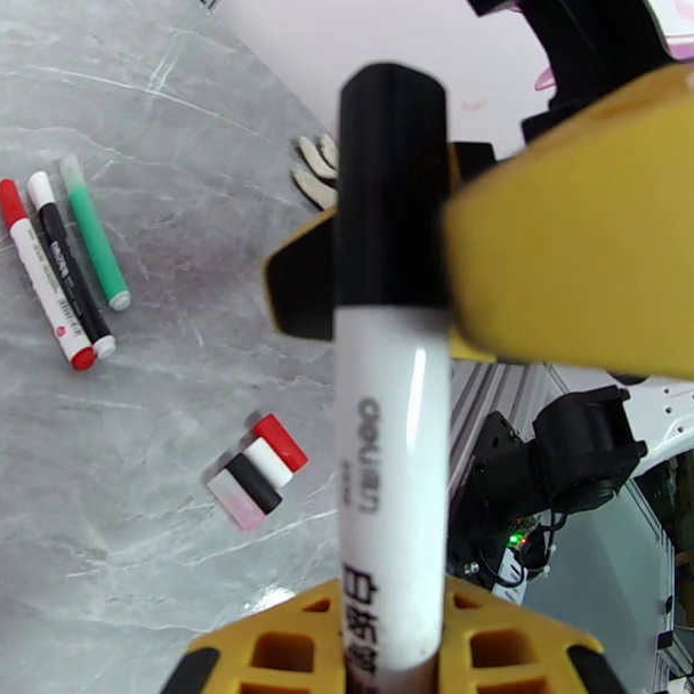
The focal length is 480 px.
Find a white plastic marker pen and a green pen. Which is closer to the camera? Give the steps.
White plastic marker pen: at (392, 374), depth ≈ 5.5 cm
Green pen: at (103, 258), depth ≈ 25.2 cm
Depths: 5.5 < 25.2
Answer: white plastic marker pen
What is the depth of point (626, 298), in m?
0.040
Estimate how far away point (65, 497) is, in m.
0.189
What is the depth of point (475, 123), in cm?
55.9
